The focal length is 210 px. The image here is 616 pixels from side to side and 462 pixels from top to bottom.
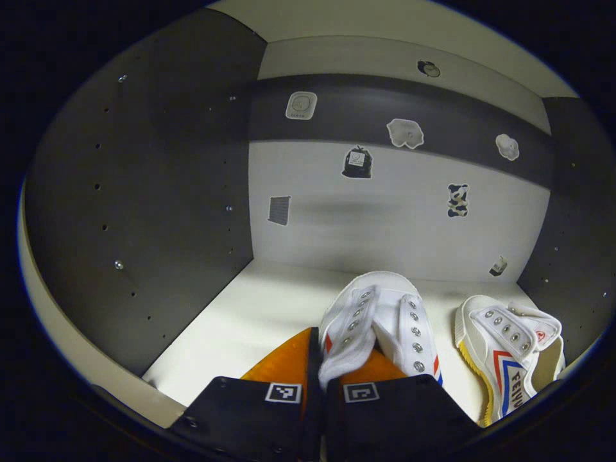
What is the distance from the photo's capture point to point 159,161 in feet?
0.41

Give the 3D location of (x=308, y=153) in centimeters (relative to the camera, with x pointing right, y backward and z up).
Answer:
(0.0, -23.6, 10.8)

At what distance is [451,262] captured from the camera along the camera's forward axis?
257 millimetres

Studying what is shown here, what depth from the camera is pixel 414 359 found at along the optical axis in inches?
3.07

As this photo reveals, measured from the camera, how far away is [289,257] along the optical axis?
317 mm

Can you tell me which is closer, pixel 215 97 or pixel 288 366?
pixel 288 366

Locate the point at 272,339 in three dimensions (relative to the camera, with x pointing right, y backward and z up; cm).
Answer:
(-3.7, -17.3, -11.9)

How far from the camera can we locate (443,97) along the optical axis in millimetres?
156

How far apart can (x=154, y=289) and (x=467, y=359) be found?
0.30m

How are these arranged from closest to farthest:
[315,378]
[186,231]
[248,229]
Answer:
[315,378]
[186,231]
[248,229]

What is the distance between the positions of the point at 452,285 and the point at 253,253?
0.33m

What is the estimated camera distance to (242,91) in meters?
0.20

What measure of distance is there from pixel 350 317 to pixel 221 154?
0.22 metres

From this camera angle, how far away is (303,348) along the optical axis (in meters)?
0.11

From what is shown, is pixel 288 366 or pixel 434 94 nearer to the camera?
pixel 288 366

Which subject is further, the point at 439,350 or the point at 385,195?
the point at 385,195

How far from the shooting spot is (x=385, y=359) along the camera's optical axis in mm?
84

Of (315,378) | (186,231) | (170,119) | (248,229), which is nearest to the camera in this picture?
(315,378)

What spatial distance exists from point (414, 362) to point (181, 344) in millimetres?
202

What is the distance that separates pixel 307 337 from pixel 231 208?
7.74 inches

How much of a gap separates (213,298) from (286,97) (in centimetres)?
29.5

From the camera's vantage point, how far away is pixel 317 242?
0.29 meters

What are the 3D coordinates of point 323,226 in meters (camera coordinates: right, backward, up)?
(0.020, -0.279, 0.007)
